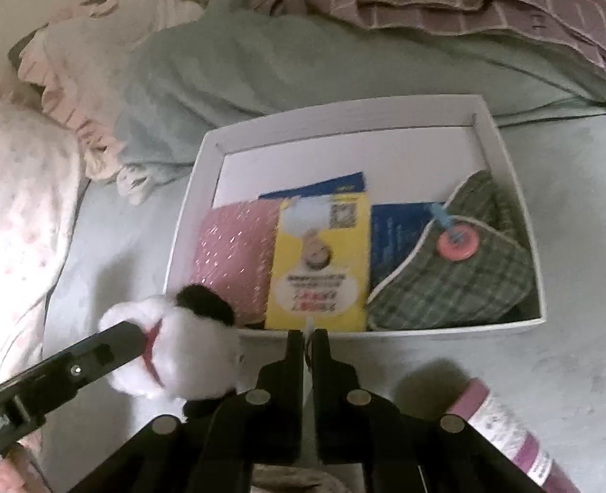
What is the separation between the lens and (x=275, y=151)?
0.292 meters

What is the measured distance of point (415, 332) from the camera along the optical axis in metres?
0.150

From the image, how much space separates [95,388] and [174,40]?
0.420m

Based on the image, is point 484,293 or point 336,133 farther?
point 336,133

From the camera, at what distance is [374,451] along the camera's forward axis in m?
0.056

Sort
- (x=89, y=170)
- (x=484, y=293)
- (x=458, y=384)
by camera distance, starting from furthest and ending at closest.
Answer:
(x=89, y=170) → (x=458, y=384) → (x=484, y=293)

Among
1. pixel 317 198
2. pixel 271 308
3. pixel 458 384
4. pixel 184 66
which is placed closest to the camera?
pixel 458 384

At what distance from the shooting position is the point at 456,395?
153mm

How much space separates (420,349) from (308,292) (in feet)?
0.273

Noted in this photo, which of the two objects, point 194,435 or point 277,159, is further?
point 277,159

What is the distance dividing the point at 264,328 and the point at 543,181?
0.268 metres

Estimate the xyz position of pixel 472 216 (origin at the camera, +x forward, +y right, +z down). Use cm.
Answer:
(16.1, 10.3, -1.9)

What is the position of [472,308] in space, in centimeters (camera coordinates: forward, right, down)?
(13.7, 9.0, 3.1)

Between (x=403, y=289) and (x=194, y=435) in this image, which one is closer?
(x=194, y=435)

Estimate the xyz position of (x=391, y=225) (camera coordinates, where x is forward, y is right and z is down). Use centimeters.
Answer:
(21.9, 6.7, -1.6)

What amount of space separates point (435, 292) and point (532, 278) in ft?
0.197

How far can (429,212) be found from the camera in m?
0.213

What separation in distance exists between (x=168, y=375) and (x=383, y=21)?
0.312 metres

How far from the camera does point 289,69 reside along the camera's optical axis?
0.257 m

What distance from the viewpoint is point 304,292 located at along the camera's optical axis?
194 mm

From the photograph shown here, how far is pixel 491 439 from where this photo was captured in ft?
0.321

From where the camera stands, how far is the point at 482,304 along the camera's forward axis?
0.135m

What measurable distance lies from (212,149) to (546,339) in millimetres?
339
